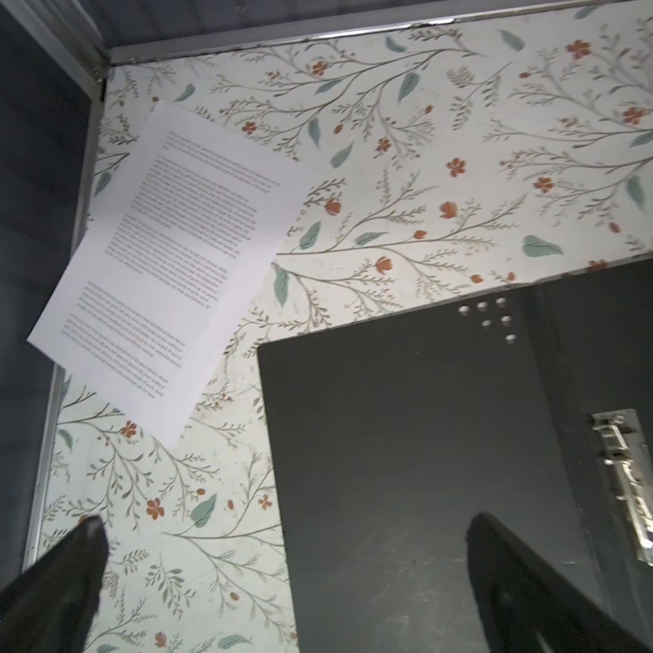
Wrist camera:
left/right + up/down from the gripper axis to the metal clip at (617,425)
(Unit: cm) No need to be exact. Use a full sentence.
In the tool frame, pointing the fingers straight at the metal clip at (617,425) calls for a shift of 26 centimeters to the right and 10 centimeters down.
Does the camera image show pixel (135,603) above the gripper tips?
No.
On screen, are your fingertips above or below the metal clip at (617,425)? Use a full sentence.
The fingertips appear below the metal clip at (617,425) in the picture.
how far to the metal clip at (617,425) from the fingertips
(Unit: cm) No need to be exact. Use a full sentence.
Measured at the fingertips, my distance to the metal clip at (617,425) is 32 centimeters.
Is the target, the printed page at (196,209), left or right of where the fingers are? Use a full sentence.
To line up with the printed page at (196,209), the gripper must shift left.
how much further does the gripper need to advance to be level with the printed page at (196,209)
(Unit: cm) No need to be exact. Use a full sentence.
Measured along the approach axis, the fingertips are short of the printed page at (196,209) by 34 centimeters.
